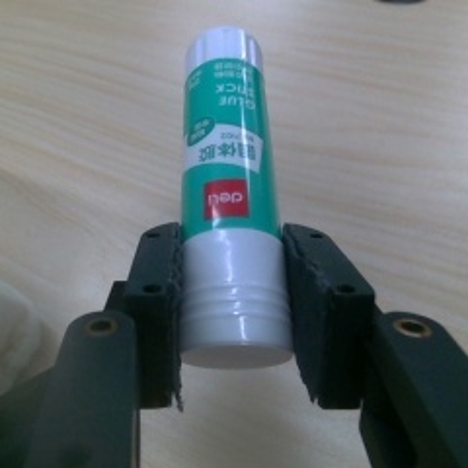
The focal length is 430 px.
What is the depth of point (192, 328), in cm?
8.1
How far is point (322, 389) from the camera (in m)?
0.08
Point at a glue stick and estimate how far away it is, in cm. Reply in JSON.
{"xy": [236, 328], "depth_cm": 7.8}
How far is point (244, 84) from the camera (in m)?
0.10
